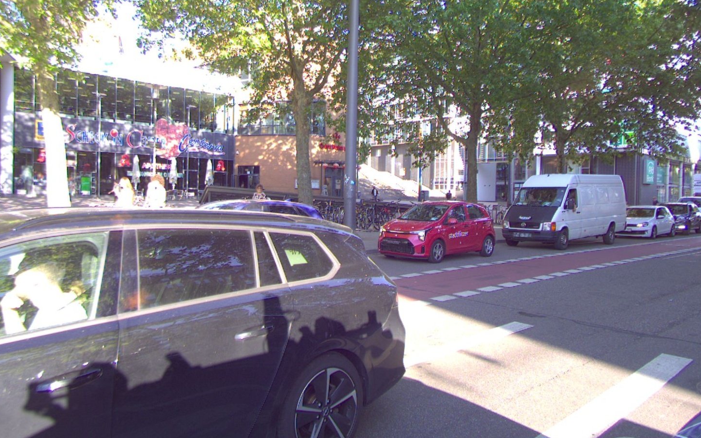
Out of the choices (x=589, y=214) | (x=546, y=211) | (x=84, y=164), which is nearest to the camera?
(x=546, y=211)

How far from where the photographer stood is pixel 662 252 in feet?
49.5

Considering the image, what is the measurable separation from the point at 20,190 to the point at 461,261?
114 feet

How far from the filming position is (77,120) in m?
35.7

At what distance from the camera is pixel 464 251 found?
45.9 ft

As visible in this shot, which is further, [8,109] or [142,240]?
[8,109]

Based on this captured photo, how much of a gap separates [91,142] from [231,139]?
42.0 feet

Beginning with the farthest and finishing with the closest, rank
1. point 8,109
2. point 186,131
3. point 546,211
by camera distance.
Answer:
point 186,131 → point 8,109 → point 546,211

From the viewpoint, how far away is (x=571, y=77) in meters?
27.3

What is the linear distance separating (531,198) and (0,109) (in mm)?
34568

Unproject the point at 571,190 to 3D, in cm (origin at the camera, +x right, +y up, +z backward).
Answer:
(720, 94, -1650)

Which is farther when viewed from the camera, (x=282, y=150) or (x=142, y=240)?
(x=282, y=150)

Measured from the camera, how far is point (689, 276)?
34.0ft

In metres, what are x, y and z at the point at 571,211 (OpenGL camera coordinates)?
(7.12, 0.25, -16.36)

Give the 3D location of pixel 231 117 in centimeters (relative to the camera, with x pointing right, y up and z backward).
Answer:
(-1166, 955, -4577)

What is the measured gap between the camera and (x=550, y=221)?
15888 mm

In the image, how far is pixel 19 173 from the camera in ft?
116

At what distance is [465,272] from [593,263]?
3.95 m

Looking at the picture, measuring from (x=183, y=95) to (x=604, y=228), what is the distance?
3530cm

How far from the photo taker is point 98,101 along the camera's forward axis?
3586 centimetres

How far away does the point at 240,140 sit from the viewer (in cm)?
4522

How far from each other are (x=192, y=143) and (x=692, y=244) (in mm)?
36621

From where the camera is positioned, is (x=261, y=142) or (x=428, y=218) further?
(x=261, y=142)
